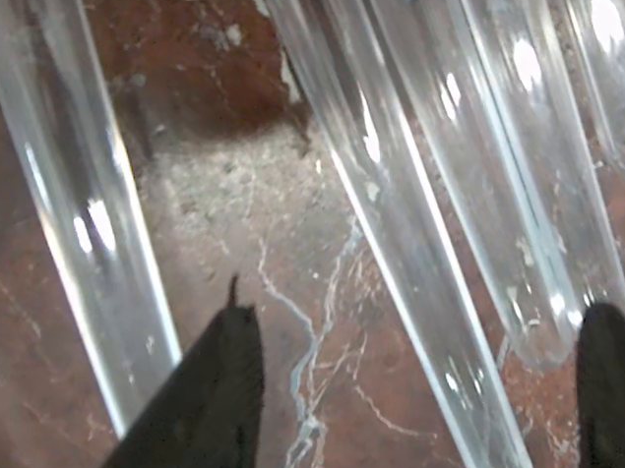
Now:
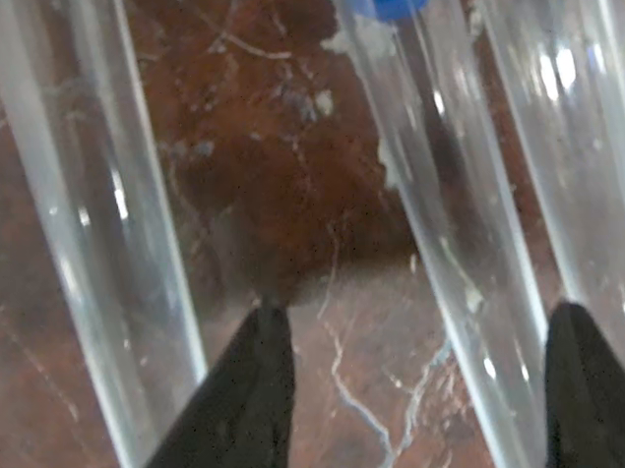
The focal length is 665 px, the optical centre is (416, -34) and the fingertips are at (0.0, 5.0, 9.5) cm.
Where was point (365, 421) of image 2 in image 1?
[292, 312]
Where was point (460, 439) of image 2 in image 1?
[373, 321]
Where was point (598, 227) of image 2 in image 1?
[463, 123]
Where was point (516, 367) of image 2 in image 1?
[412, 250]
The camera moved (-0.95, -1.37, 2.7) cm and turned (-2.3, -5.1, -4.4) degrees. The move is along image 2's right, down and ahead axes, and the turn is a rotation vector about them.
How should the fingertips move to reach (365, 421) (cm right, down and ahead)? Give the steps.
In image 1: (292, 312)
Lens distortion: small
Corrected for the turn = (292, 312) rotated by (2.3, 5.1, 4.4) degrees = (330, 266)
Disparity in y = 266 − 421 = -155 px
Pixels from centre = 266 − (-34) = 300 px
Depth = (focal length × move down − pixels from centre × move ahead) / disparity = (665 × (-1.37) − 300 × 2.7) / (-155) = (-911.05 − 810) / (-155) = -1721.05 / (-155) = 11.1 cm
Right of the camera ≈ -0.8 cm
Down from the camera ≈ 7.1 cm
From the fingertips = (right, down, depth) − fingertips = (-0.8, 7.1, 11.1) − (0.0, 5.0, 9.5) = (-0.8, 2.1, 1.6) cm
Would the fingertips close on that exact spot? no
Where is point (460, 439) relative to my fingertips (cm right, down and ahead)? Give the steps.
In image 1: (373, 321)
Lens distortion: small
Corrected for the turn = (373, 321) rotated by (2.3, 5.1, 4.4) degrees = (407, 284)
Disparity in y = 284 − 439 = -155 px
Pixels from centre = 284 − (-34) = 318 px
Depth = (focal length × move down − pixels from centre × move ahead) / disparity = (665 × (-1.37) − 318 × 2.7) / (-155) = (-911.05 − 858.6) / (-155) = -1769.65 / (-155) = 11.4 cm
Right of the camera ≈ 0.8 cm
Down from the camera ≈ 7.6 cm
From the fingertips = (right, down, depth) − fingertips = (0.8, 7.6, 11.4) − (0.0, 5.0, 9.5) = (0.8, 2.6, 1.9) cm
Would the fingertips close on that exact spot? no
